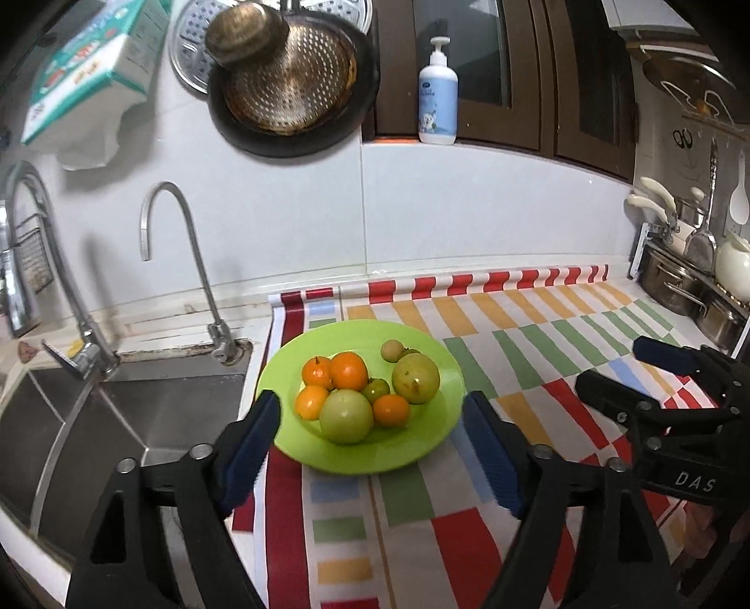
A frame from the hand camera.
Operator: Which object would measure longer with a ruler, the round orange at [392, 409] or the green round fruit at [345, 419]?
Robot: green round fruit
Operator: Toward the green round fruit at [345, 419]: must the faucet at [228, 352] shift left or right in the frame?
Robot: right
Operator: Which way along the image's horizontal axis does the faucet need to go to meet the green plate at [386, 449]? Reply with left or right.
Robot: right
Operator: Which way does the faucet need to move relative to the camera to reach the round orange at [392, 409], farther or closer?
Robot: closer
